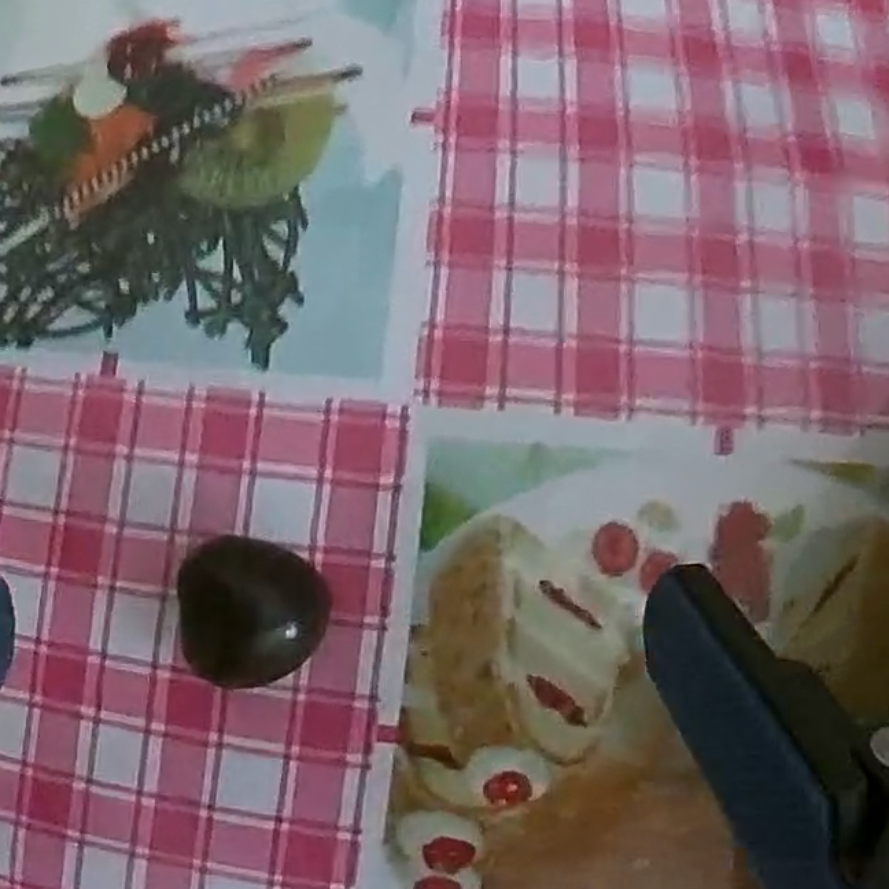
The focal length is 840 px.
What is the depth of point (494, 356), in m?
0.161
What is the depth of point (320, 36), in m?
0.187
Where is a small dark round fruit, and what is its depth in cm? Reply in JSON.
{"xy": [254, 602], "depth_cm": 13.6}
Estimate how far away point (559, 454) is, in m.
0.154
